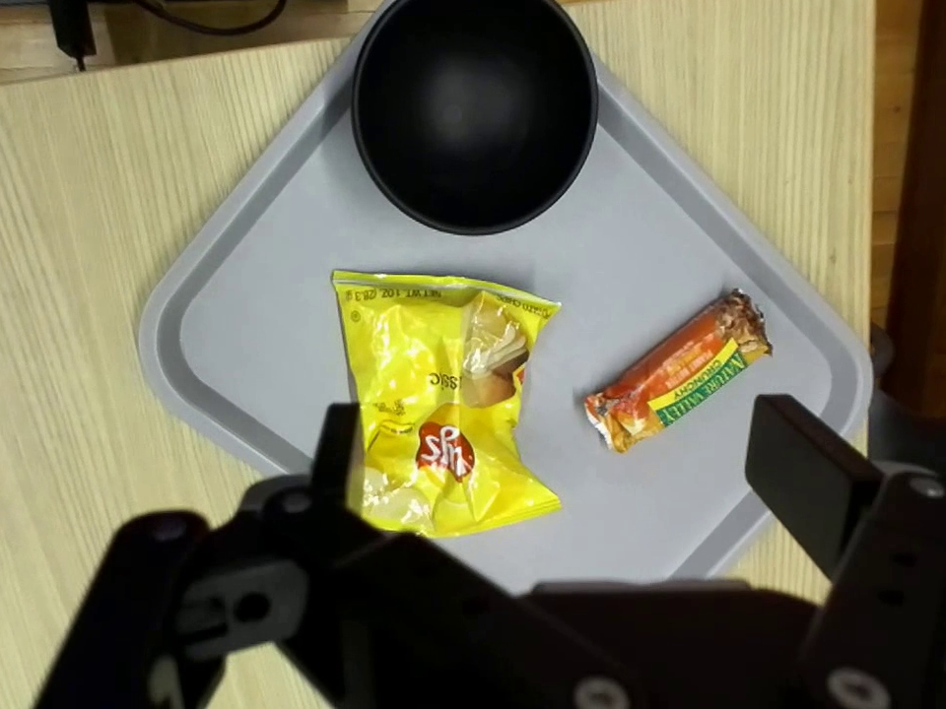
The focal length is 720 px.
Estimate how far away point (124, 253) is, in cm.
39.9
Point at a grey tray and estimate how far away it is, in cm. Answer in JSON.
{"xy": [622, 245], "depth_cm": 44.4}
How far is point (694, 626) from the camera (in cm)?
8.7
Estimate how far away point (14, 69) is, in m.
1.016
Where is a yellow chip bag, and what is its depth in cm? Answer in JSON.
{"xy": [425, 375], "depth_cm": 40.6}
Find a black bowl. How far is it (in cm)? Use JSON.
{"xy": [474, 108], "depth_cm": 39.7}
